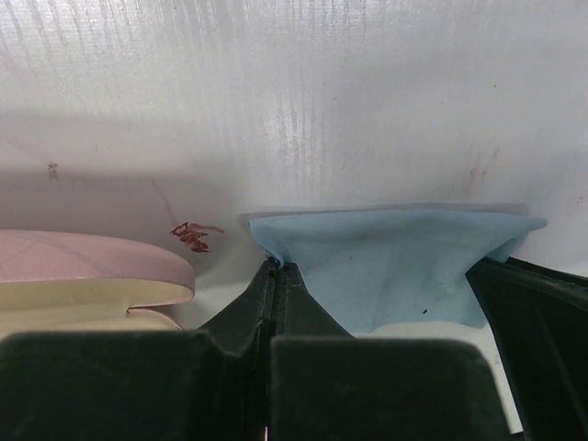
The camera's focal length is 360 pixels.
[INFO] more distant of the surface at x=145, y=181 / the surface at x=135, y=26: the surface at x=145, y=181
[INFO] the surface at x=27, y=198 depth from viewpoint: 115 mm
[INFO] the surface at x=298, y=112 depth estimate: 120 mm
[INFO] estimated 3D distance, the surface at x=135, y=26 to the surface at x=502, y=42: 118 mm
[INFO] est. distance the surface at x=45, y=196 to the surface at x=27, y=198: 6 mm
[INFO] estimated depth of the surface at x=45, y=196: 116 mm
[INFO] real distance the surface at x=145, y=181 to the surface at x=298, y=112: 56 mm
